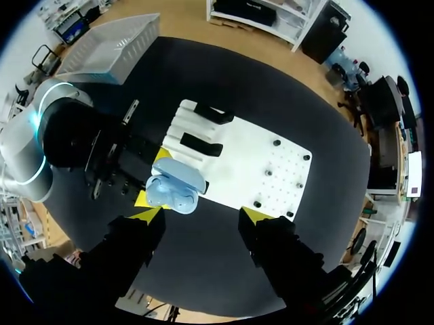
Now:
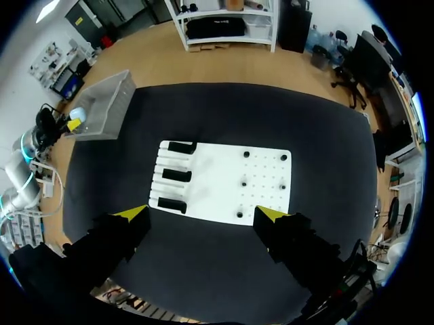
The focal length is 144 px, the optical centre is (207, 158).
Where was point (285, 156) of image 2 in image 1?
[308, 157]
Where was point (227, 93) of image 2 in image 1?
[266, 75]
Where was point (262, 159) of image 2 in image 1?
[288, 152]
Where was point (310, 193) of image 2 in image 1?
[317, 197]
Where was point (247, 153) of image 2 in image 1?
[278, 142]
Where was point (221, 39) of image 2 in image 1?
[247, 21]
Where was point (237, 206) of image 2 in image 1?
[256, 195]
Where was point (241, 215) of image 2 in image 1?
[259, 205]
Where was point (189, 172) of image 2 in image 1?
[218, 145]
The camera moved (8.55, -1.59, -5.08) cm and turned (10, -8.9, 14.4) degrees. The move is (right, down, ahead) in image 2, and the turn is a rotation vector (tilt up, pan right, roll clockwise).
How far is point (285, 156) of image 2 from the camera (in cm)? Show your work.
In image 1: (308, 157)
Lens distortion: too large to triangulate
Depth by eye ~ 26.3 cm
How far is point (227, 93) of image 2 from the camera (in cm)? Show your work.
In image 1: (266, 75)
Lens distortion: too large to triangulate
Depth by eye ~ 34.4 cm
